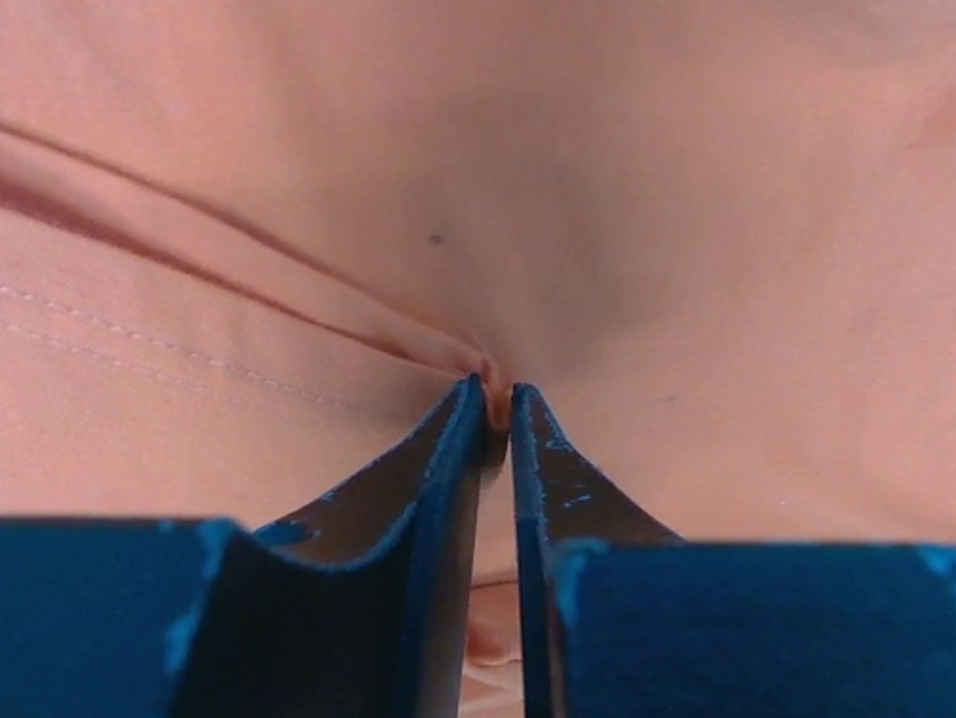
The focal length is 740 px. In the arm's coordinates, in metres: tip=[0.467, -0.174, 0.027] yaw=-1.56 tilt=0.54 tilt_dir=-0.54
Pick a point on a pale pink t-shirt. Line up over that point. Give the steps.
Pale pink t-shirt: pixel (731, 148)
Going straight down, the gripper lands at: (485, 376)
Gap right in the image ≈ 0.051 m
Gap up in the image ≈ 0.046 m
Image right, in the arm's axes = (cos(yaw), sin(yaw)) = (cos(-1.56), sin(-1.56)) = (0.011, -1.000)
Image up, in the arm's axes = (-sin(yaw), cos(yaw)) = (1.000, 0.011)
Move = gap right · image right + gap up · image up = 0.051 · (0.011, -1.000) + 0.046 · (1.000, 0.011) = (0.047, -0.050) m
Goal = tip + move = (0.467, -0.174) + (0.047, -0.050) = (0.514, -0.224) m
Distance to move = √(0.047² + (-0.050)²) = 0.069 m
Already lined up (within 0.02 m)? 0.069 ≥ 0.02, so no
